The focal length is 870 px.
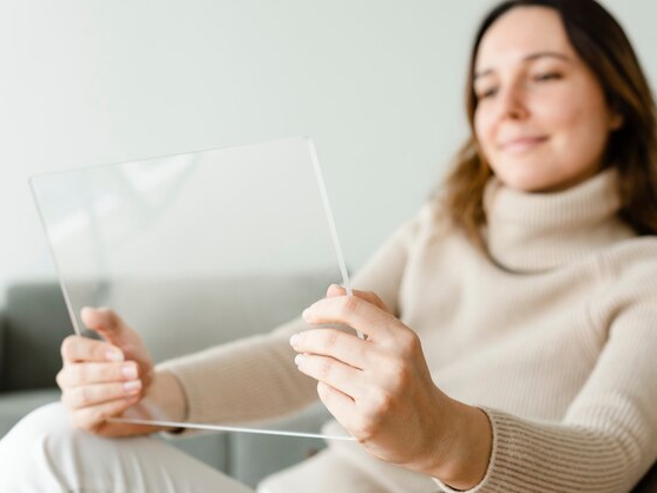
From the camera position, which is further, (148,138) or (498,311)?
(148,138)

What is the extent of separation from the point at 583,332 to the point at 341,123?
1.23 meters

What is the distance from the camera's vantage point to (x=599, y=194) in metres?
1.17

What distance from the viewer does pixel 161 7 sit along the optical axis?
2215 millimetres

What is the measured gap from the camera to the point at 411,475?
1.05 meters

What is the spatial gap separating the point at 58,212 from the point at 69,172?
0.06m

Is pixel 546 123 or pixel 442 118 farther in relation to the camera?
pixel 442 118

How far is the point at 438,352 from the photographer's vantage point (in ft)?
3.82

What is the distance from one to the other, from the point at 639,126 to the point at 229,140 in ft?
3.85

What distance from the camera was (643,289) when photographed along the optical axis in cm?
102

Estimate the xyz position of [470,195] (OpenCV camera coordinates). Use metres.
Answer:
(0.21, -0.08, 1.31)

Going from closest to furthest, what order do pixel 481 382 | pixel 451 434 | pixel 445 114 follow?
pixel 451 434 → pixel 481 382 → pixel 445 114

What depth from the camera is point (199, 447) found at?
1749mm

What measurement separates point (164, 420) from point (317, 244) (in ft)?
1.13

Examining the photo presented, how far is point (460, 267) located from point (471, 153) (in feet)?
0.85

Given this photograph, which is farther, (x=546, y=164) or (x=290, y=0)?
(x=290, y=0)

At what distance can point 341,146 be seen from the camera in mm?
2182

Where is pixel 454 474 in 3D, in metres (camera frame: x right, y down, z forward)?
(0.10, 0.18, 0.69)

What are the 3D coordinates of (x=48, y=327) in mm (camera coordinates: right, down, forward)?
(-693, 200, 2152)

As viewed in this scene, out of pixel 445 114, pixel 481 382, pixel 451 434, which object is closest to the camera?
pixel 451 434

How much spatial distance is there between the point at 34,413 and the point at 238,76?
1.38m

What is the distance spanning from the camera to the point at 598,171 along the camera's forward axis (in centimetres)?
126

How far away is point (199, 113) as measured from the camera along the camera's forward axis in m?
2.21
